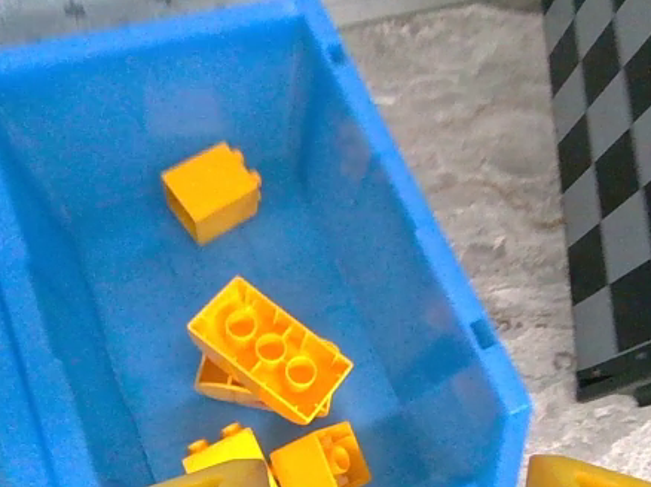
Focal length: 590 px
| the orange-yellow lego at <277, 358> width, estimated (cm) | 3.3 |
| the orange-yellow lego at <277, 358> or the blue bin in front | orange-yellow lego |
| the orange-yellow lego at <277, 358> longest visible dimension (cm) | 6.4 |
